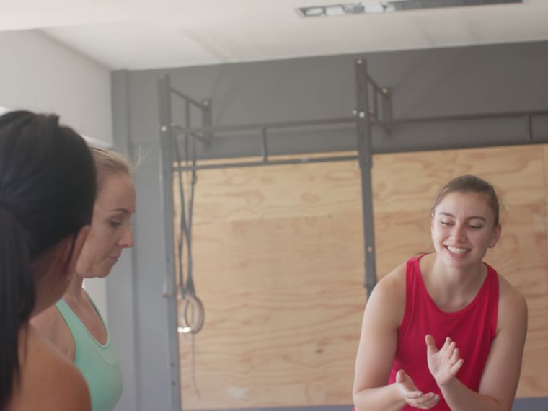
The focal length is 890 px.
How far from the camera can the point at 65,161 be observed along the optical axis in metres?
0.93

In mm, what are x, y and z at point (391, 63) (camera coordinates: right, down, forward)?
(748, -899, 5641)

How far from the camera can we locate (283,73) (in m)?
5.74

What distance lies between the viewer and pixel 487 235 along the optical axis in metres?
2.28

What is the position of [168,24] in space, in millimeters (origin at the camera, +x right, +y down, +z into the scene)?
(-584, -1002, 4896)

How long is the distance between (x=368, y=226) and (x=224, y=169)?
156cm

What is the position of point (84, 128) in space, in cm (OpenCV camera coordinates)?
(-119, -48, 556)

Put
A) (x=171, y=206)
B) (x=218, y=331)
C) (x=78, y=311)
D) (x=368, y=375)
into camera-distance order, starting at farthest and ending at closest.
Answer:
(x=218, y=331), (x=171, y=206), (x=368, y=375), (x=78, y=311)

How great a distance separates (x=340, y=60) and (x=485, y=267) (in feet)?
11.6

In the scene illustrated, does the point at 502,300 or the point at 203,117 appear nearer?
the point at 502,300

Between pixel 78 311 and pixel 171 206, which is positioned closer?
pixel 78 311

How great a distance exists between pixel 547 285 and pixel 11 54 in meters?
3.42

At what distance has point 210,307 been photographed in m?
5.74

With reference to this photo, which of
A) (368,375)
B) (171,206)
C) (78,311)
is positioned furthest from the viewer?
(171,206)

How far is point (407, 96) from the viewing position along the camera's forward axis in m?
5.62

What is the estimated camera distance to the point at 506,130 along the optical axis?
5.55 meters

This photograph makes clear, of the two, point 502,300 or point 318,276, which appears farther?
point 318,276

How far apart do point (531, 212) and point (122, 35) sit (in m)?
2.68

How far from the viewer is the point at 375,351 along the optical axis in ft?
7.37

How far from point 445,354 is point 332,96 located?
3.82m

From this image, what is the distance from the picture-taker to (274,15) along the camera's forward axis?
15.7ft

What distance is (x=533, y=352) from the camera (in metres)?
5.47

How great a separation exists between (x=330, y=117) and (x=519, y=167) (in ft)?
4.01
